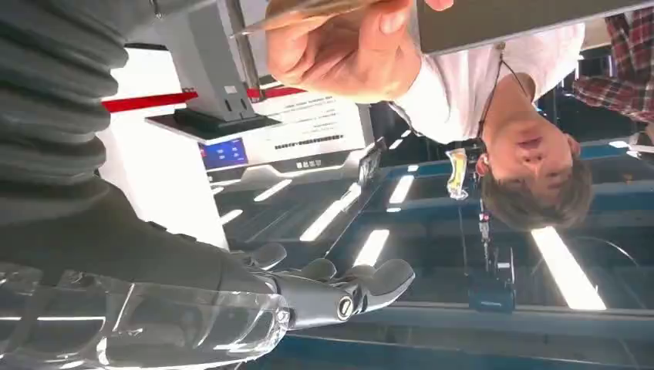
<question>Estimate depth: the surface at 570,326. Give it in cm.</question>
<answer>roughly 197.3 centimeters</answer>
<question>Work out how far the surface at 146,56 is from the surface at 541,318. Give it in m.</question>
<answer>roughly 4.178 meters</answer>
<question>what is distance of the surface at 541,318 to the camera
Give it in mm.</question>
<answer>roughly 2026 millimeters</answer>
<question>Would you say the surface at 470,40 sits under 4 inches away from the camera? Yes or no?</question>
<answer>no</answer>
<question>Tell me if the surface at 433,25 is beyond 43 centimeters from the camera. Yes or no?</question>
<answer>no</answer>
